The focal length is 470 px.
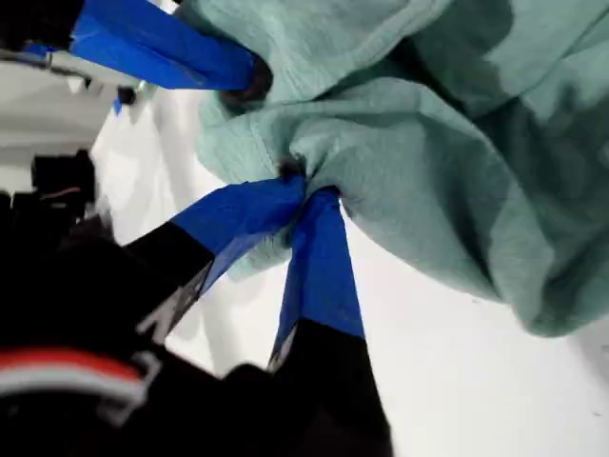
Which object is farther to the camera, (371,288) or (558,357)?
(371,288)

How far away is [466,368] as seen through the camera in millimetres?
268

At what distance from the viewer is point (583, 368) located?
0.722 ft

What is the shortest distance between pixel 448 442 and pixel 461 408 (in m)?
0.024

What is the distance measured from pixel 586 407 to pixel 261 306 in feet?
0.936

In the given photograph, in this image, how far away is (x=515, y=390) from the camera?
246 mm

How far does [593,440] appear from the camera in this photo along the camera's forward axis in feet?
0.713

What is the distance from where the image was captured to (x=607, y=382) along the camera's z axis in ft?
0.696

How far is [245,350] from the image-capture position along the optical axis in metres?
0.473

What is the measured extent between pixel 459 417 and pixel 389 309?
75 mm

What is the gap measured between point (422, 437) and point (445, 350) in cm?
6.1

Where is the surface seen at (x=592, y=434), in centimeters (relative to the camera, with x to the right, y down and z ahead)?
(13.5, 9.6, 21.8)

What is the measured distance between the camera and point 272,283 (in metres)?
0.428

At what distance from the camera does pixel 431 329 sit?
0.286 metres

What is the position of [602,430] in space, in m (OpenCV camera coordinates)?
(0.138, 0.092, 0.214)

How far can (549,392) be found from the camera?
0.762 feet

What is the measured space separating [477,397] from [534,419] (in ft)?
0.104

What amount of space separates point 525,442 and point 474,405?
0.102ft

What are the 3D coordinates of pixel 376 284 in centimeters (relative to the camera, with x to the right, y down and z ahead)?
(5.1, 3.8, 31.9)
